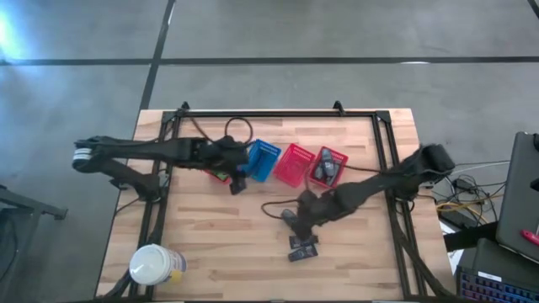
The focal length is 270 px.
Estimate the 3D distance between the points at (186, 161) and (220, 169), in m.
0.113
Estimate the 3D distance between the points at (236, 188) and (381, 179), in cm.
39.1
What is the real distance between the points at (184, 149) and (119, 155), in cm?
15.8
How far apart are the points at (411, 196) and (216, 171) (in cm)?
64.6
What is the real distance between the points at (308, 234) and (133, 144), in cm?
54.6
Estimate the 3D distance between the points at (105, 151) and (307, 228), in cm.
58.6
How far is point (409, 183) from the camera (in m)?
0.840
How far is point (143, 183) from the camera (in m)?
0.883
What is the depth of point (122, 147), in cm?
66.3
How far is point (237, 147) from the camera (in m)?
0.776
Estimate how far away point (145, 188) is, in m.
0.886
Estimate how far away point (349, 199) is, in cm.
68.9
